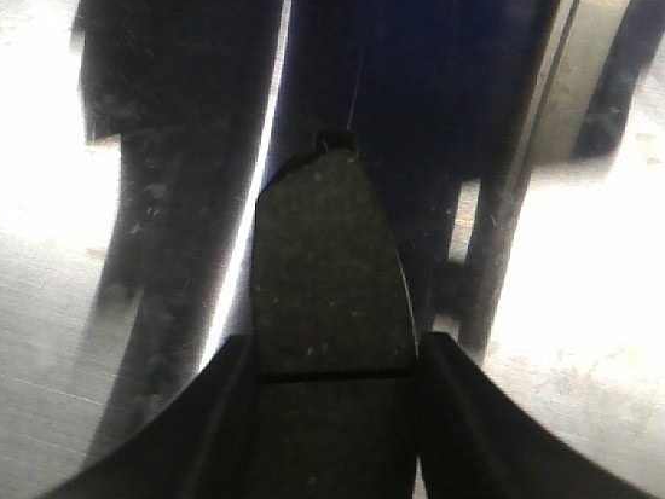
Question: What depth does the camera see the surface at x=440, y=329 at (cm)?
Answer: Somewhere near 29.2 centimetres.

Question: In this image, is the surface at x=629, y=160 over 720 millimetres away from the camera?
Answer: no

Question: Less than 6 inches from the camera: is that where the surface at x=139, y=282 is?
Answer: no

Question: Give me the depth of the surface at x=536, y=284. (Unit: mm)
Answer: About 300 millimetres.

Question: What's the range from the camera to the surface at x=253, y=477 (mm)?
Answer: It's about 119 millimetres away.

